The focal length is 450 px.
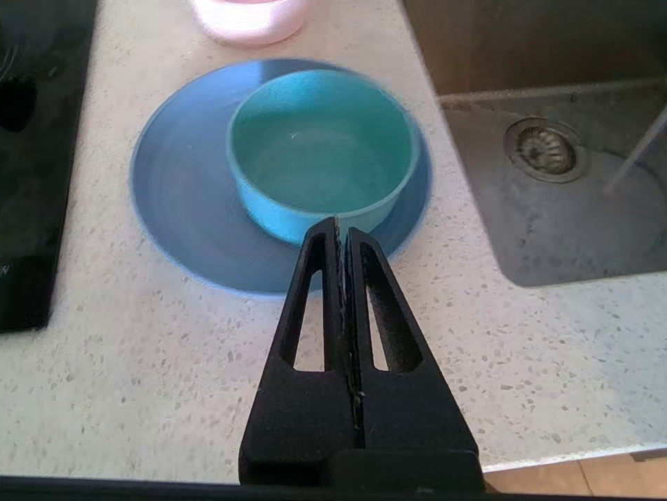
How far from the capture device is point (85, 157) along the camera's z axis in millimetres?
331

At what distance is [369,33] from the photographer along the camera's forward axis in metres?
0.420

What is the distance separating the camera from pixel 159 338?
0.869 ft

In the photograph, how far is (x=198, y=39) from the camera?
15.97 inches

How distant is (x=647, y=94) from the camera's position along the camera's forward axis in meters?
0.736

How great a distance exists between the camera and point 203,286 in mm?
284

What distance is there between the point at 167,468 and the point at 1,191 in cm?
23.5

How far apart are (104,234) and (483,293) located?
25.6 cm

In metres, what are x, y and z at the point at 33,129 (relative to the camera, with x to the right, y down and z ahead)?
(-0.240, -0.097, 0.340)

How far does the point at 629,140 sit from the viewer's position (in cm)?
68.2

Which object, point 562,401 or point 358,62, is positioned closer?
point 562,401

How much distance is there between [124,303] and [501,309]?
0.237 meters

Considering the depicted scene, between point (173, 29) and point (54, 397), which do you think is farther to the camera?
point (173, 29)

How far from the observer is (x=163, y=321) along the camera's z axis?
270 mm

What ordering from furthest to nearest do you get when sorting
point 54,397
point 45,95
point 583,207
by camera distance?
1. point 583,207
2. point 45,95
3. point 54,397

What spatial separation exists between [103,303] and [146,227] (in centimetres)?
5.6

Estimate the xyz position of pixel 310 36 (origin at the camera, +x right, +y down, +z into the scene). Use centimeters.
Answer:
(-2.2, -19.5, 41.3)
